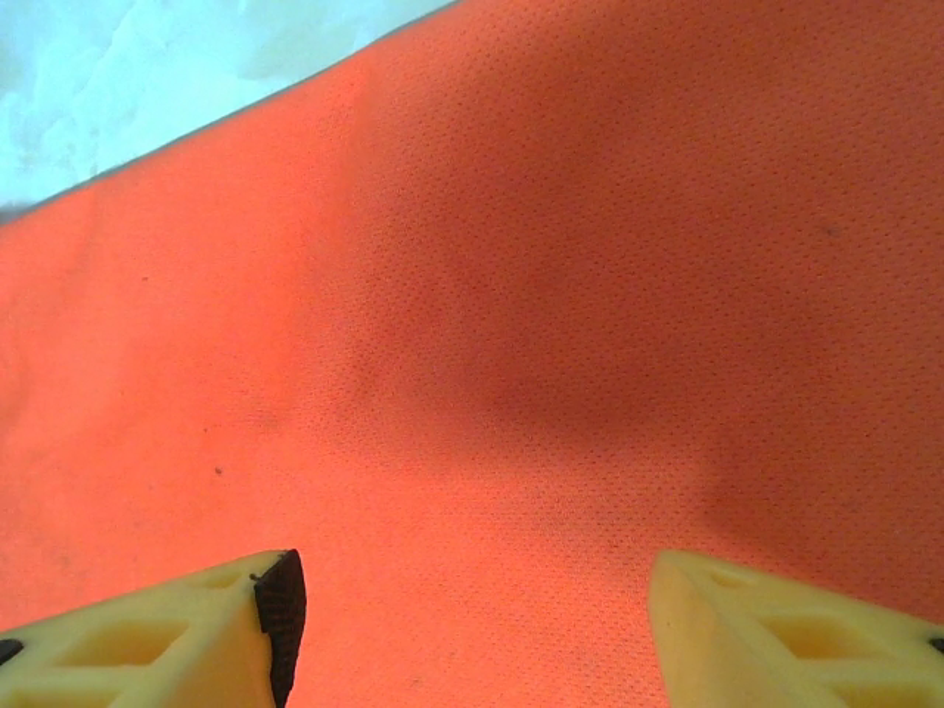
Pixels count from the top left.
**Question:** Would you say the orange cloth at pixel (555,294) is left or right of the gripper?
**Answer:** right

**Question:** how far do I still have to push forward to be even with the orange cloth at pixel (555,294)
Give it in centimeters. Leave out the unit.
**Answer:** 4

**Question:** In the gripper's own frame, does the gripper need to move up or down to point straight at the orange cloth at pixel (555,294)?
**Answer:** up

